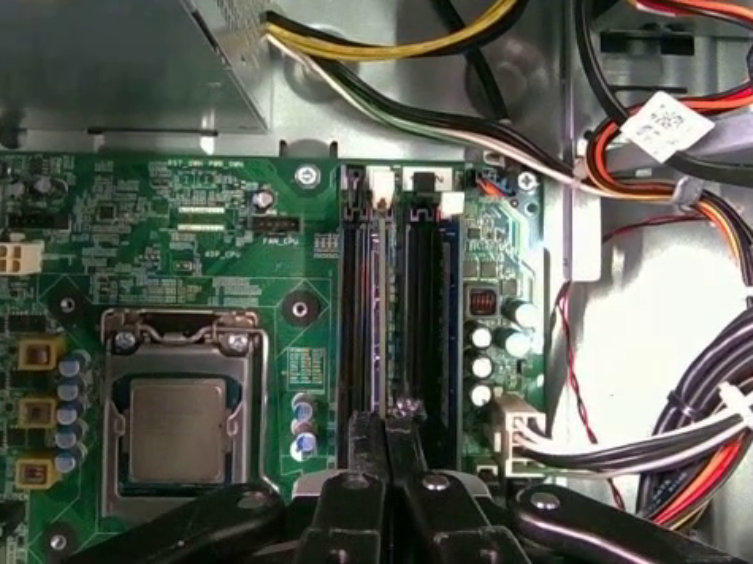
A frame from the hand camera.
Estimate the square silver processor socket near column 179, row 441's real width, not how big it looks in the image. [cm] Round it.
3 centimeters
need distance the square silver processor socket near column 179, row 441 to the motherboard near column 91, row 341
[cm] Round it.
4 centimeters
